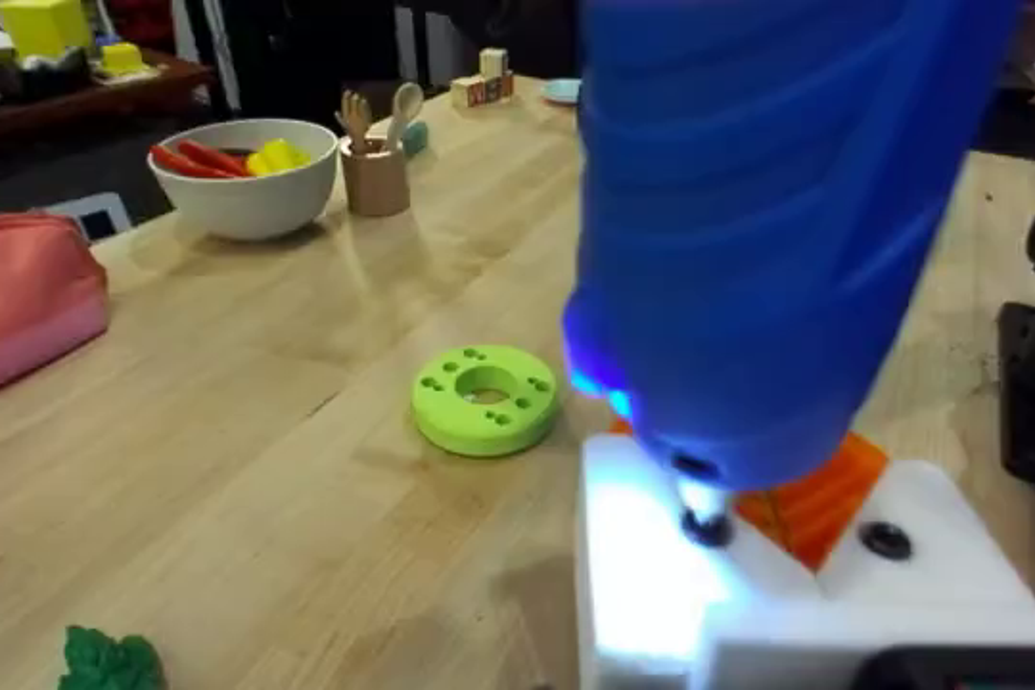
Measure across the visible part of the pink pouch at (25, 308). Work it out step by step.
Physical size ≈ 11.1 cm
Endpoints: (25, 213), (25, 374)
Size in the image = 374 − 213 = 161 px
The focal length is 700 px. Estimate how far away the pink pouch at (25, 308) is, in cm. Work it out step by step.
Distance from the camera = focal length × physical size / size in the image = 700 × 11.1 / 161 = 48.3 cm
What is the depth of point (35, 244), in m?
0.461
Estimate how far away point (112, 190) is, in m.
2.854
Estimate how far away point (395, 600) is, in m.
0.324
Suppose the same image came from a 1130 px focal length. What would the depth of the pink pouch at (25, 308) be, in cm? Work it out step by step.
Distance from the camera = focal length × physical size / size in the image = 1130 × 11.1 / 161 = 77.9 cm
